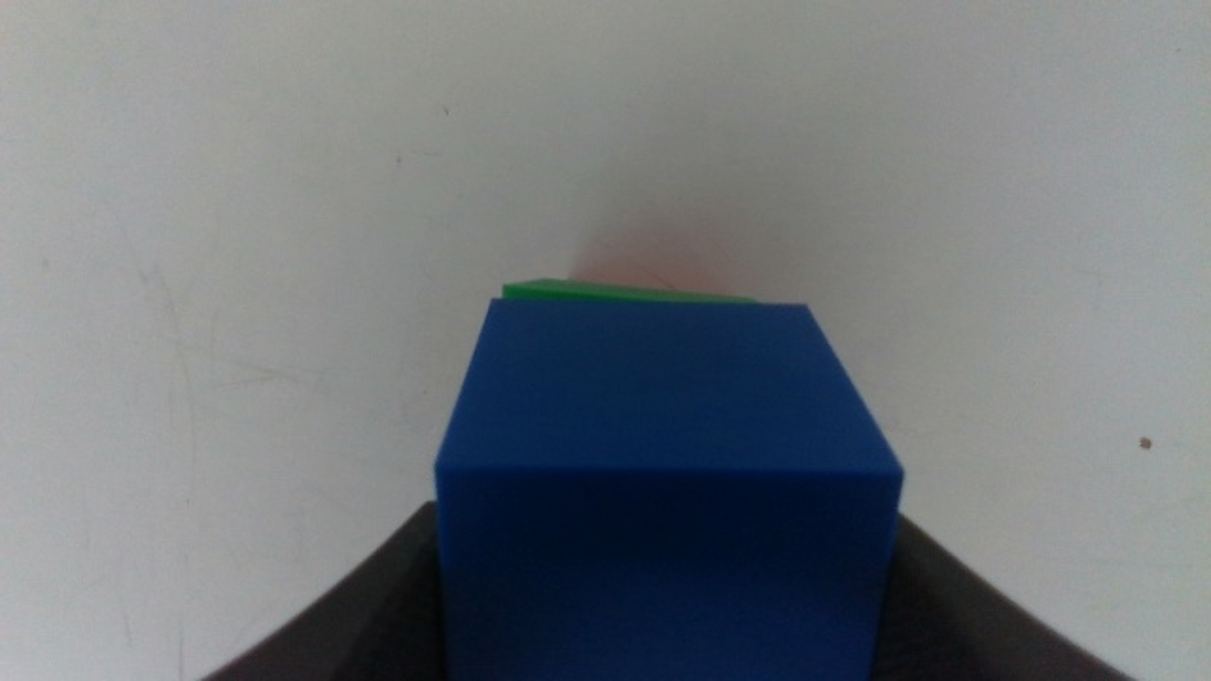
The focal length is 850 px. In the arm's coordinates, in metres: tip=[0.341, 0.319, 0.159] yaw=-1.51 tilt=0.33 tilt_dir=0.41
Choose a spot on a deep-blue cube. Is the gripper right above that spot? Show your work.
Deep-blue cube: pixel (670, 473)
Where the gripper would land: (653, 566)
Offset right in the picture: about 0.003 m
Offset up in the picture: about 0.017 m
Picture right, in the arm's axes = (cos(yaw), sin(yaw)) = (cos(-1.51), sin(-1.51)) = (0.061, -0.998)
Picture up, in the arm's axes = (-sin(yaw), cos(yaw)) = (0.998, 0.061)
Move = offset right * picture right + offset up * picture up = 0.003 * (0.061, -0.998) + 0.017 * (0.998, 0.061) = (0.017, -0.002) m
New position = tip + move = (0.341, 0.319) + (0.017, -0.002) = (0.358, 0.317) m
Length of the move = sqrt(0.017^2 + (-0.002)^2) = 0.017 m
Lined up (within 0.02 m)? 0.017 < 0.02, so yes
